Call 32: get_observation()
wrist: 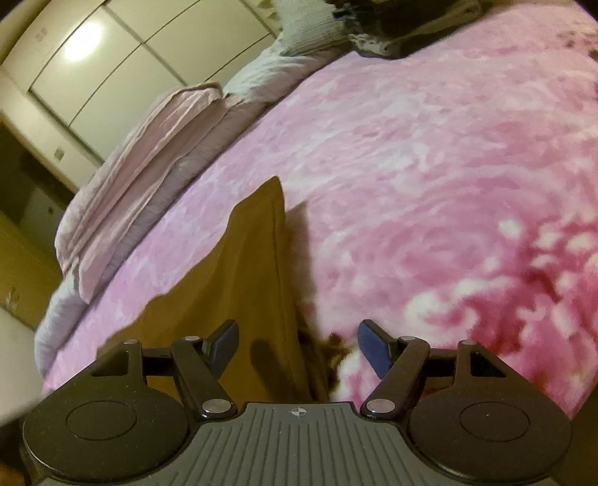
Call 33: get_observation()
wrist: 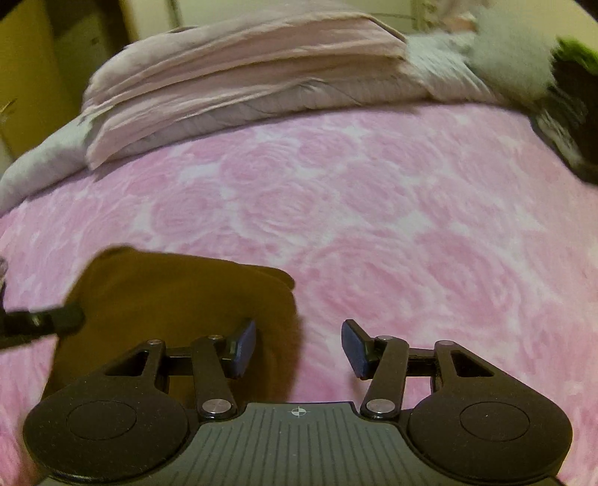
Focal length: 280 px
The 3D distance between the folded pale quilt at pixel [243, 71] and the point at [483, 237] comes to 0.530 metres.
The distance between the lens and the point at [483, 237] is 0.228 metres.
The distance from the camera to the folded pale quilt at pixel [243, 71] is 0.480 metres.
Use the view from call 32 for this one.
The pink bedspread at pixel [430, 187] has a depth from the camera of 0.226 metres.
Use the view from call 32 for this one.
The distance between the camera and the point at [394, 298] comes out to 0.186 metres.
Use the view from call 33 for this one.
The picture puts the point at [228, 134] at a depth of 0.471 metres.
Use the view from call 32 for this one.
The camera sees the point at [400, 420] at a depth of 0.054 metres.
